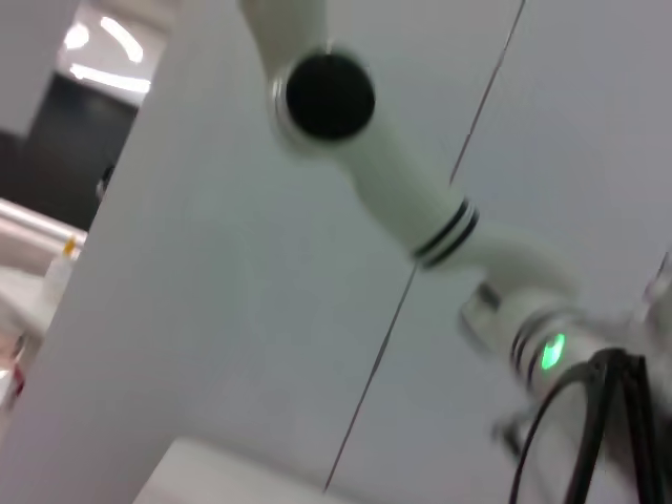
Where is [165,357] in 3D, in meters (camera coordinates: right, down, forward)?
(-0.198, 0.116, 0.711)

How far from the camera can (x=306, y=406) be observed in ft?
2.421

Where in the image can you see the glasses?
(588, 420)

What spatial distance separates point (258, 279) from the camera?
2.363 feet

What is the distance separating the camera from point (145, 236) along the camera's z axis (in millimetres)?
700

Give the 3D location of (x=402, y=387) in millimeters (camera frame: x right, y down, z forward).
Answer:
(70, 159, 752)

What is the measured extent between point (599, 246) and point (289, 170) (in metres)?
0.386

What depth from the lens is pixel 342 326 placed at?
0.737 m

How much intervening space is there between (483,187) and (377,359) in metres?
0.238

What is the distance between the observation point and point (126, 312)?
703 millimetres

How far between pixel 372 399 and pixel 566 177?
35.0 cm

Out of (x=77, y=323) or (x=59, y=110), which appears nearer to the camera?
(x=77, y=323)

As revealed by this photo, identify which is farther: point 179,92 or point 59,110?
point 59,110

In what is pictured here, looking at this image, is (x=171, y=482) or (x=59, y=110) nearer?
(x=171, y=482)

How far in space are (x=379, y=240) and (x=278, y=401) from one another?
8.60 inches

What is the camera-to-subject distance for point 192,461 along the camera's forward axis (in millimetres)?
664

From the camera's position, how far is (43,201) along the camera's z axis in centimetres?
304.0

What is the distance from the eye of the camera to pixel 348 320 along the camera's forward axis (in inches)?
29.01
